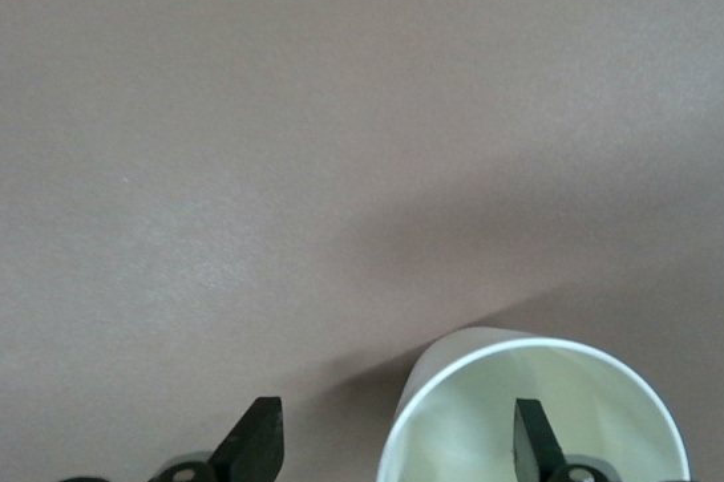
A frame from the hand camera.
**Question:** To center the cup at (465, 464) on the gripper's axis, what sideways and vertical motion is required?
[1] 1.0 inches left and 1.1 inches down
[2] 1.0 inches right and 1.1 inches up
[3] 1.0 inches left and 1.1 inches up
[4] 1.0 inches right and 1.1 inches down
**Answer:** [4]

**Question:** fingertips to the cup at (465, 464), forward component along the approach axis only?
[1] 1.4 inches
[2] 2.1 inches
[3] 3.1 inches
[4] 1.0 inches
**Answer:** [1]

